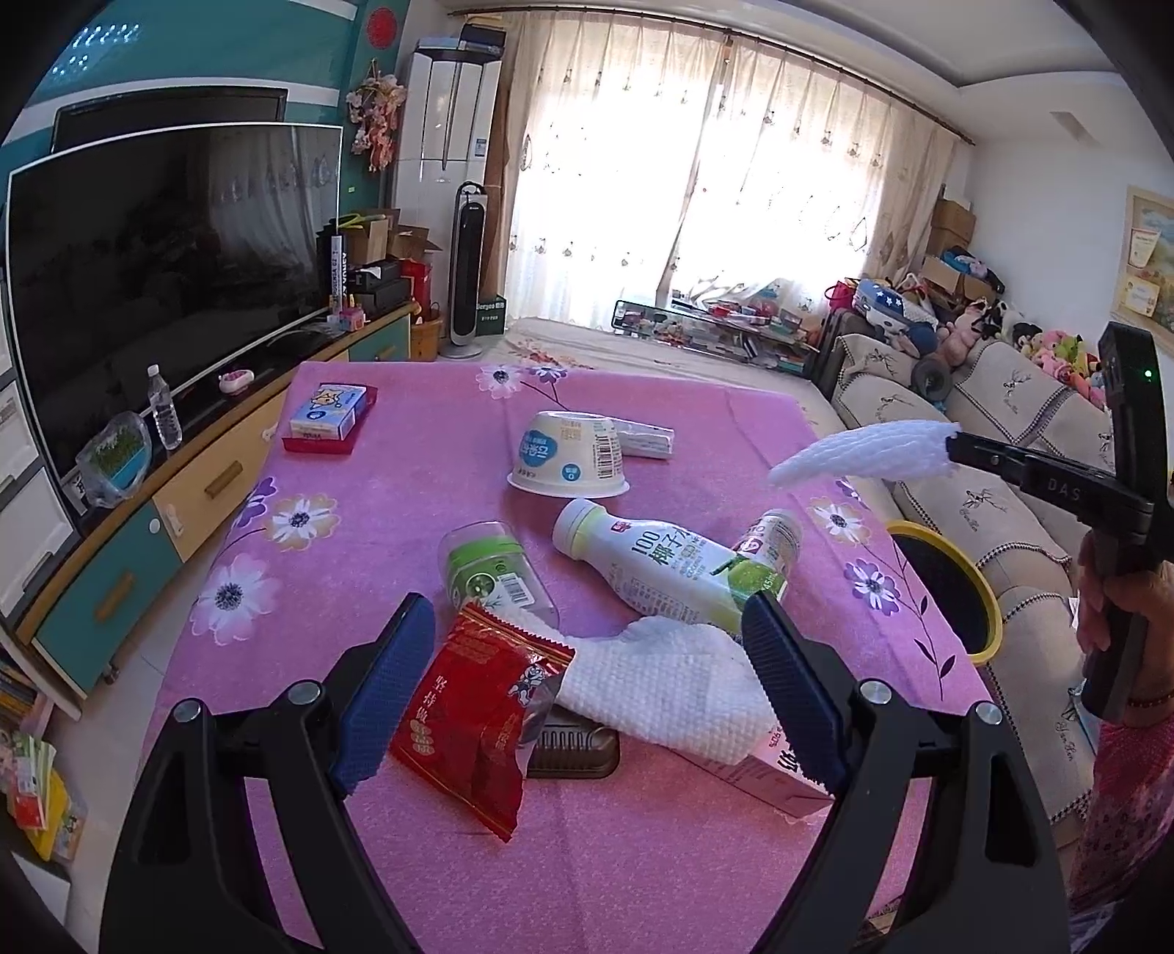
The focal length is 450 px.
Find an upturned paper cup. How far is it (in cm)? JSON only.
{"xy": [567, 459], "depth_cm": 30.9}
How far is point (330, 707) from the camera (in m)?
0.067
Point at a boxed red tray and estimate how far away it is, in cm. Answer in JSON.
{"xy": [329, 418], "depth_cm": 35.4}
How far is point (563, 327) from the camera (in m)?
2.435
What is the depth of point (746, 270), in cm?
252.1
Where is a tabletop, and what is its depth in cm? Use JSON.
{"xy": [367, 558], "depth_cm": 27.9}
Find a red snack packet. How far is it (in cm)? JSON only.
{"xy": [481, 710], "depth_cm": 15.5}
